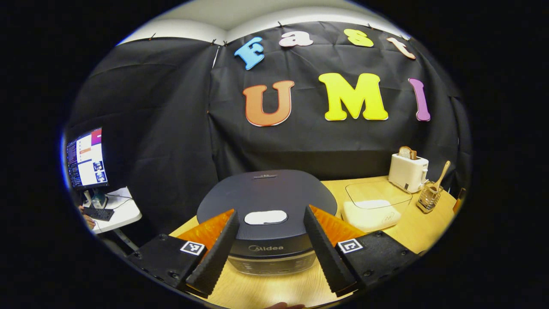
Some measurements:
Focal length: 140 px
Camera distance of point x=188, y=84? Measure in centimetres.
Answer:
The depth is 67.3 centimetres.
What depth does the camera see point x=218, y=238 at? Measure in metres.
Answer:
That's 0.084 metres.
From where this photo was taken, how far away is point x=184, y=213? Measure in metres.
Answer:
Roughly 0.714 metres from the viewpoint.
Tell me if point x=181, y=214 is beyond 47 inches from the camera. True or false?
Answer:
False
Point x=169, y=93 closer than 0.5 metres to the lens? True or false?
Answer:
False
